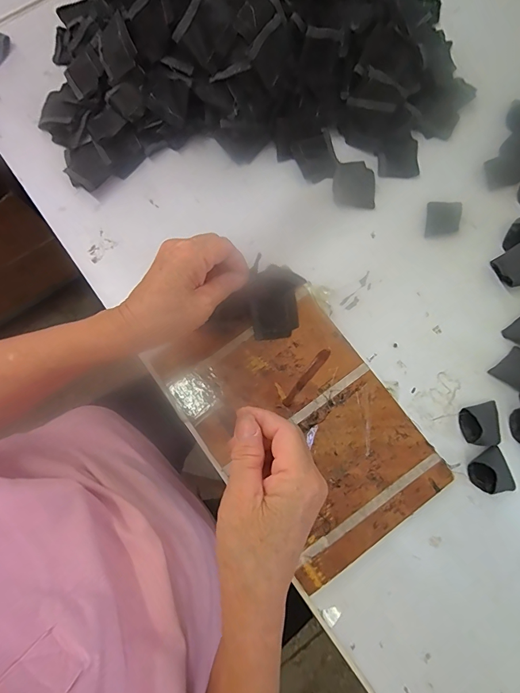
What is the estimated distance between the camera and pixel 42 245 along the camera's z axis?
0.911 meters

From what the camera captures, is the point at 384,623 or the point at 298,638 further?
the point at 298,638

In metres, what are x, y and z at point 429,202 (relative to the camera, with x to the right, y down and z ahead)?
(0.196, -0.167, 0.435)

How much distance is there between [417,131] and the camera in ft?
1.459

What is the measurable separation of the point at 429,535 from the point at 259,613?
23.2cm

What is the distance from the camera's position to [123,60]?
1.360 feet

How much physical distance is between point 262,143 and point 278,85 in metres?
0.059

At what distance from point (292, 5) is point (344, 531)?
0.513 m

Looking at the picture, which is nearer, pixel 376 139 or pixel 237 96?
pixel 237 96

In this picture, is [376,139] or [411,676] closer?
[411,676]

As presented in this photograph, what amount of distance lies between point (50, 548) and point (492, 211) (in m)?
0.522

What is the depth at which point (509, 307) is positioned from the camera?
0.406 metres

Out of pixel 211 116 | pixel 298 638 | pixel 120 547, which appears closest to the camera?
pixel 120 547

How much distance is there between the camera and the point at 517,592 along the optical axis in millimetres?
354

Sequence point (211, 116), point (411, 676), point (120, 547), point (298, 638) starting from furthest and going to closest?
point (298, 638) → point (211, 116) → point (411, 676) → point (120, 547)

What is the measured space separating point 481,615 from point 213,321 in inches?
14.88

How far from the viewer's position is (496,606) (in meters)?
0.354

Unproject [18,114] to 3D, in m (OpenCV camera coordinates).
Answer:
(-0.298, -0.286, 0.464)

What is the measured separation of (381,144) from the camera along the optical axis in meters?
0.446

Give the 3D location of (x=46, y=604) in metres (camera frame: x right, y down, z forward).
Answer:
(-0.120, 0.146, 0.212)

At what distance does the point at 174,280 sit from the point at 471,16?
1.805ft

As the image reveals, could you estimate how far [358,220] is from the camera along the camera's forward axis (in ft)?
1.416

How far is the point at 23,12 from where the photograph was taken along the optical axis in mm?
499
